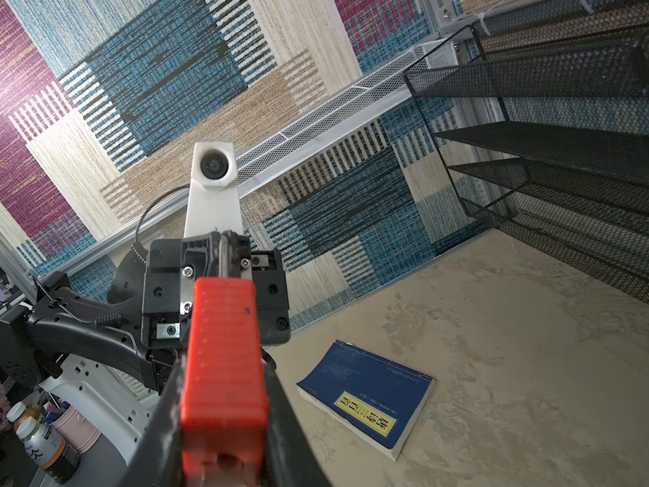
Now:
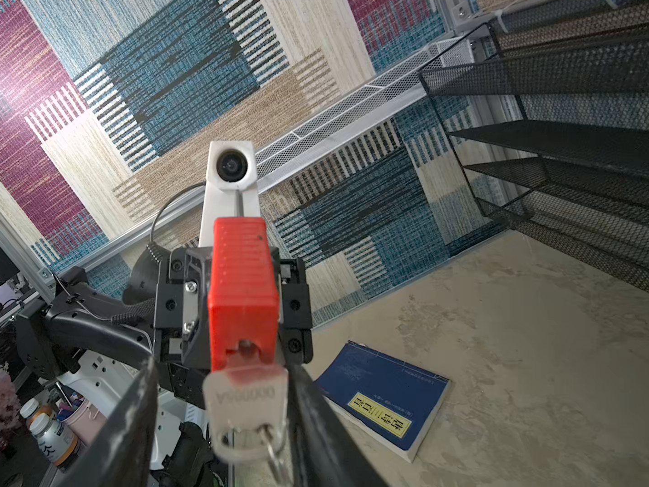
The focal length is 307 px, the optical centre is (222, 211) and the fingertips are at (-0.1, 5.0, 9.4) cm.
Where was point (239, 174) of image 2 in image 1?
[221, 172]
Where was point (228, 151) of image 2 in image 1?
[210, 152]
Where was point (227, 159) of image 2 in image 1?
[210, 159]
